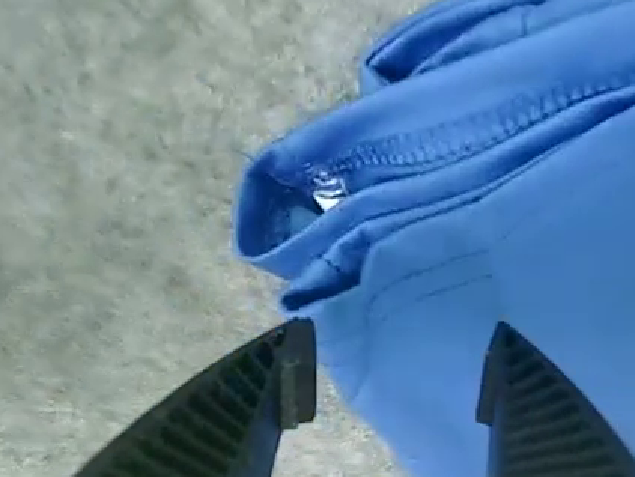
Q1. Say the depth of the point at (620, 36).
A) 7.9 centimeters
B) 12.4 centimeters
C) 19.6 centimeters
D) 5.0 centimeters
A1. B

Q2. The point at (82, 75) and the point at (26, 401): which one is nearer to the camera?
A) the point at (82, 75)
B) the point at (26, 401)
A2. A

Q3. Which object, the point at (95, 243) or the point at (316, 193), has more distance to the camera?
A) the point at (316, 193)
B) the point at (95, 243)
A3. B

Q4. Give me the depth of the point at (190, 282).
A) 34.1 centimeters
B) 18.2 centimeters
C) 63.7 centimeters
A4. B

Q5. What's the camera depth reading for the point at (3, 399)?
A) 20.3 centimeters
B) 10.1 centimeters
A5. A

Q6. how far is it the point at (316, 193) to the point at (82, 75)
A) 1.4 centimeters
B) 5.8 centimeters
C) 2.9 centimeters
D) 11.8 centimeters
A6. B

